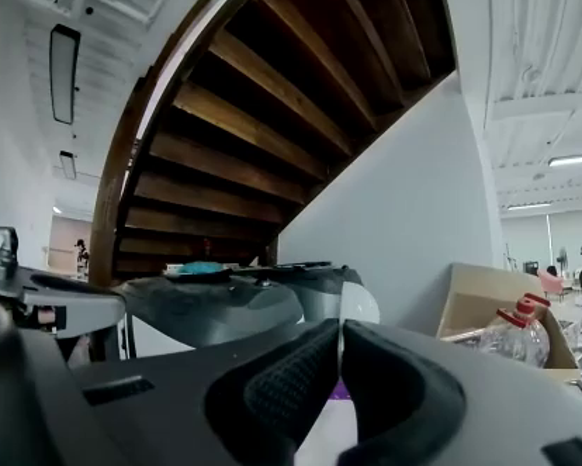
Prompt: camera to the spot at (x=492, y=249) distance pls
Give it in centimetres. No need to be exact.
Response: In this image, the depth of the spot at (x=492, y=249) is roughly 91 centimetres.

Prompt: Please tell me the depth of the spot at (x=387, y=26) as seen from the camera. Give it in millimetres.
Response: Relative to the camera, the spot at (x=387, y=26) sits at a depth of 757 millimetres.

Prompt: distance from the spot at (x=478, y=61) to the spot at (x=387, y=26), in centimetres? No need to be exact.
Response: Straight-line distance, the spot at (x=478, y=61) to the spot at (x=387, y=26): 67 centimetres.

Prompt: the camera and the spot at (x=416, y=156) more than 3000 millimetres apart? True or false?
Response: False.

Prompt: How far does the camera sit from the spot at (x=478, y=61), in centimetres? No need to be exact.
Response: Measured from the camera, the spot at (x=478, y=61) is 74 centimetres away.

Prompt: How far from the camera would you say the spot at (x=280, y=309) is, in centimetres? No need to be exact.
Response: Seen from the camera, the spot at (x=280, y=309) lies at a depth of 60 centimetres.

